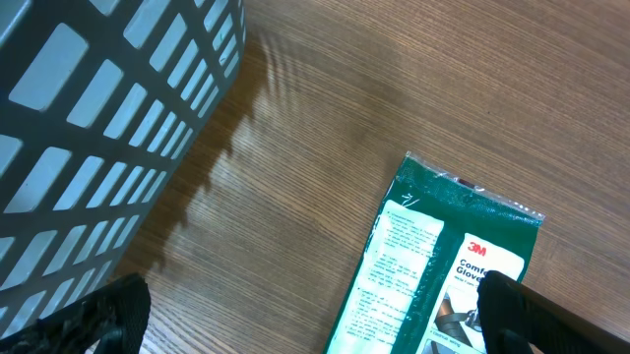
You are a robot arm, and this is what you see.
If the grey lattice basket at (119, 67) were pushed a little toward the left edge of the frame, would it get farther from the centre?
yes
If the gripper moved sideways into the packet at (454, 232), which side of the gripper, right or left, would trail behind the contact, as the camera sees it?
left
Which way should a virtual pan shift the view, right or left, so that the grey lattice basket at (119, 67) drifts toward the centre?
left
